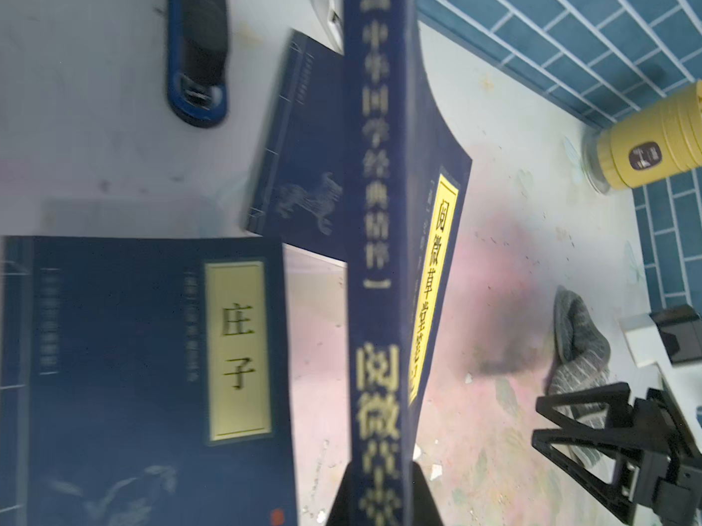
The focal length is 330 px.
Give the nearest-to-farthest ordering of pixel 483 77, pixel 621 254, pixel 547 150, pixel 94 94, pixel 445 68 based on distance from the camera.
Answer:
pixel 94 94 < pixel 445 68 < pixel 483 77 < pixel 547 150 < pixel 621 254

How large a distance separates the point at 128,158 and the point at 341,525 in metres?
0.252

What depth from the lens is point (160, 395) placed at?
17.7 cm

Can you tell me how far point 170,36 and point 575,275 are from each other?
0.557 metres

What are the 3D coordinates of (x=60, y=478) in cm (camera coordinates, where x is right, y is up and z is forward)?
(-13.1, -9.2, 16.1)

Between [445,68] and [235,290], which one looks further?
[445,68]

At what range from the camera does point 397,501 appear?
5.6 cm

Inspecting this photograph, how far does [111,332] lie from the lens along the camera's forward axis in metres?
0.175

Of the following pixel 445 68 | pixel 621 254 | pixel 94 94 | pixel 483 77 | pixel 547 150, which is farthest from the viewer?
pixel 621 254

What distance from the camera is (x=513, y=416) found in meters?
0.370

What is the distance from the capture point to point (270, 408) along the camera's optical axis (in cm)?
18.7

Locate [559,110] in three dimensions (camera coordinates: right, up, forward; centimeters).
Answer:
(35.5, 24.0, 54.4)

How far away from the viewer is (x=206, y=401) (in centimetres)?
18.2

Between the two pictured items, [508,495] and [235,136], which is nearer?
[235,136]

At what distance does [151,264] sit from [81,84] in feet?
0.442

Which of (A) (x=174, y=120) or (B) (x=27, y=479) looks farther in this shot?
(A) (x=174, y=120)

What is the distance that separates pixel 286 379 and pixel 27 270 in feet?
0.430

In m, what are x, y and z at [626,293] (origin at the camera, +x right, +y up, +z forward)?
(0.508, -0.053, 0.569)

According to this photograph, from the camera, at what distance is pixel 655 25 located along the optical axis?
1.454 ft

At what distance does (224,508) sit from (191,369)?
2.74 inches

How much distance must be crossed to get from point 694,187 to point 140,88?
2.917 feet

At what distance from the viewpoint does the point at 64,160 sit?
8.78 inches

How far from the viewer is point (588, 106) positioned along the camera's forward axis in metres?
0.601
